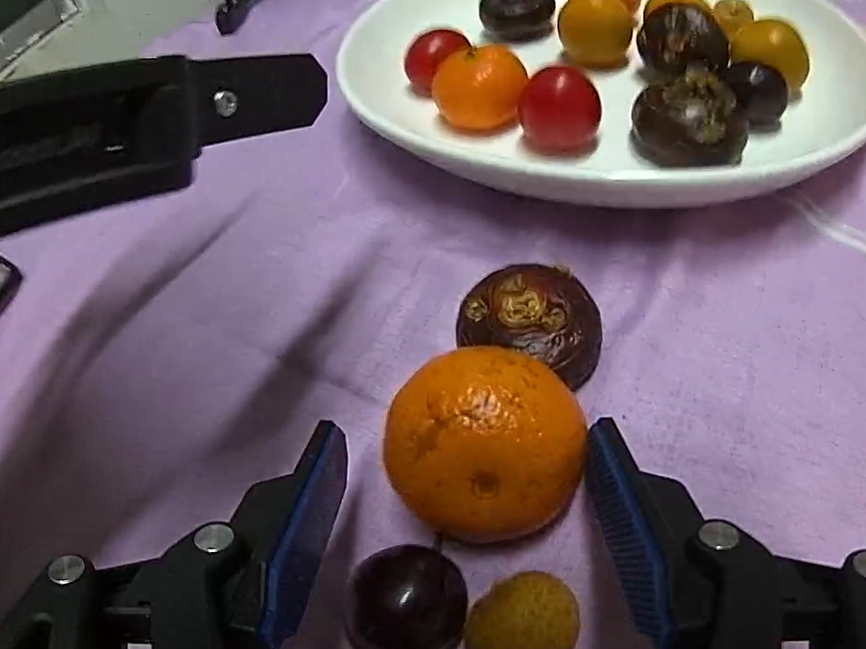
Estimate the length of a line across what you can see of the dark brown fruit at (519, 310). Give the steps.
True span ≈ 3.8 cm
Endpoints: (469, 291), (601, 341)
Apparent span = √((601 - 469)² + (341 - 291)²) = 141 px
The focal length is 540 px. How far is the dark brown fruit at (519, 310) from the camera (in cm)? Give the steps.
Depth = focal length · true span / apparent span = 540 · 3.8 / 141 = 14.6 cm
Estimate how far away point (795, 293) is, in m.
0.152
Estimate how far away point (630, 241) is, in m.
0.174
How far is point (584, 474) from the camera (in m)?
0.118
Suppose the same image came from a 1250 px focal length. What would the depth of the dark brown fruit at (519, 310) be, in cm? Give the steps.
Depth = focal length · true span / apparent span = 1250 · 3.8 / 141 = 33.7 cm
